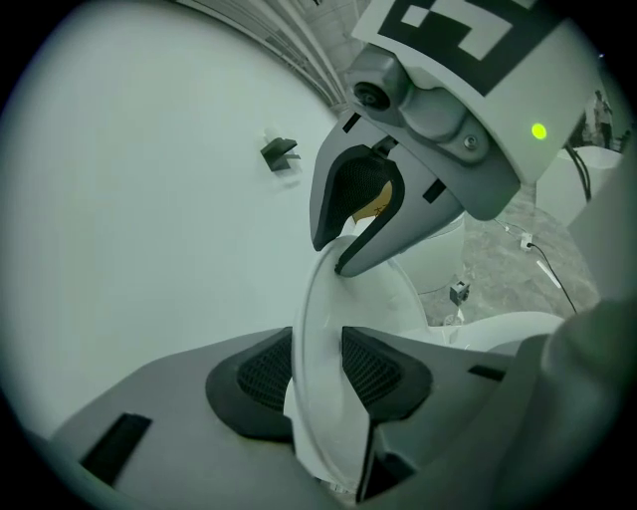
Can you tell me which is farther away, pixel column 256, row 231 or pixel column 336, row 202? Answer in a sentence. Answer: Seen from the camera, of pixel column 256, row 231 and pixel column 336, row 202 the further one is pixel column 256, row 231.
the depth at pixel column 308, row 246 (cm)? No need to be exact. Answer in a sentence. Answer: The z-distance from the camera to pixel column 308, row 246 is 66 centimetres.
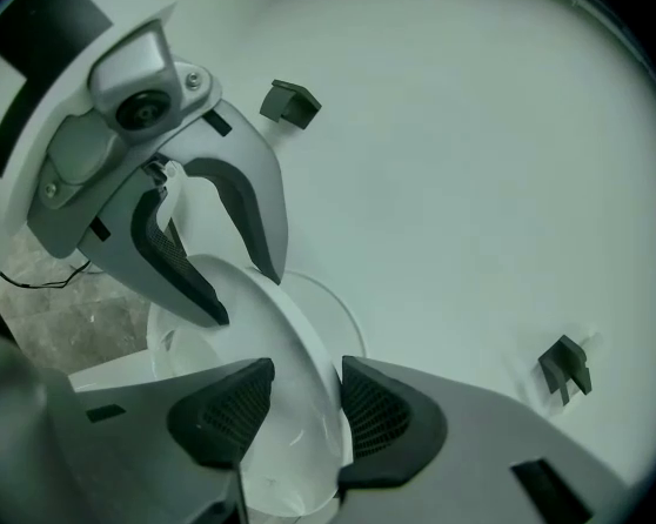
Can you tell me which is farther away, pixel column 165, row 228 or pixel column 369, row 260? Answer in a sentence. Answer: Seen from the camera, of pixel column 165, row 228 and pixel column 369, row 260 the further one is pixel column 165, row 228.
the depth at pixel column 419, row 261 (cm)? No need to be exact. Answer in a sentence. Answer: The z-distance from the camera to pixel column 419, row 261 is 42 centimetres.
